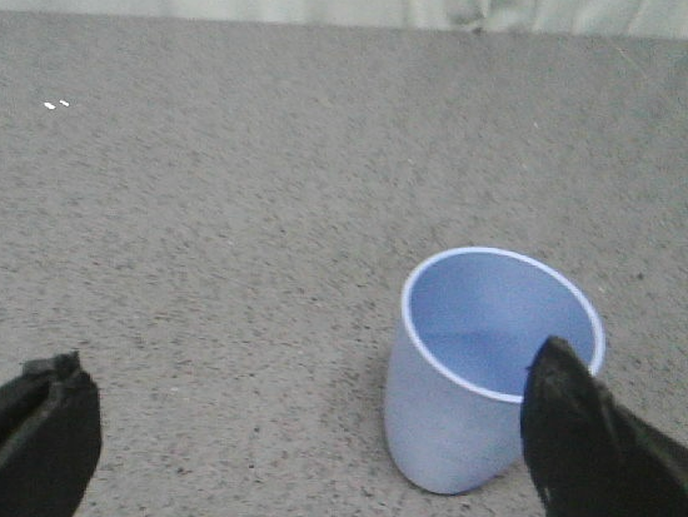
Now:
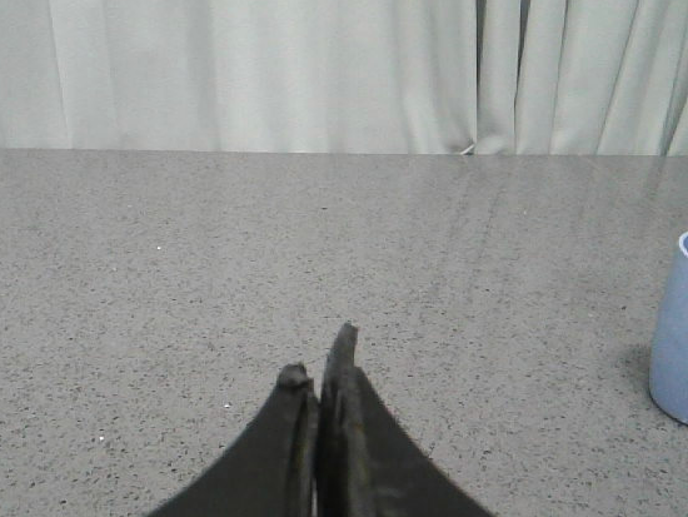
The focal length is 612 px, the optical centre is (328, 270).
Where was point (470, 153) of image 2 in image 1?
[478, 29]
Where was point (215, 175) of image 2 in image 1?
[162, 55]
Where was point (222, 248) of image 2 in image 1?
[165, 177]
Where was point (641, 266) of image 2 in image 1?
[665, 215]
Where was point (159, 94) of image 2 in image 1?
out of view
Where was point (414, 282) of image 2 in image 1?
[399, 237]
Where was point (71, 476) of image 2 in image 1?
out of view
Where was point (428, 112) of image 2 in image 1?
out of view
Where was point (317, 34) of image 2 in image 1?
out of view
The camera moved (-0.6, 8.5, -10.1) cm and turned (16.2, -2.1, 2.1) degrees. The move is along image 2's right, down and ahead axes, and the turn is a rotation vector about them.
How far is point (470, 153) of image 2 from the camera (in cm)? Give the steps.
Match in image 1: (478, 29)
Lens distortion: small
Without the rotation = (478, 29) rotated by (-16.2, 2.1, -2.1) degrees = (486, 207)
Parallax in y = 207 − 153 = 54 px
Pixels from centre = 207 − 270 = -63 px
Depth = (focal length × move down − pixels from centre × move ahead) / parallax = (612 × 8.5 − (-63) × (-10.1)) / 54 = (5202 − 636.3) / 54 = 4565.7 / 54 = 84.5 cm
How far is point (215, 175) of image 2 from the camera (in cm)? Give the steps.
Match in image 1: (162, 55)
Lens distortion: small
Without the rotation = (162, 55) rotated by (-16.2, 2.1, -2.1) degrees = (190, 243)
Parallax in y = 243 − 175 = 68 px
Pixels from centre = 243 − 270 = -27 px
Depth = (focal length × move down − pixels from centre × move ahead) / parallax = (612 × 8.5 − (-27) × (-10.1)) / 68 = (5202 − 272.7) / 68 = 4929.3 / 68 = 72.5 cm
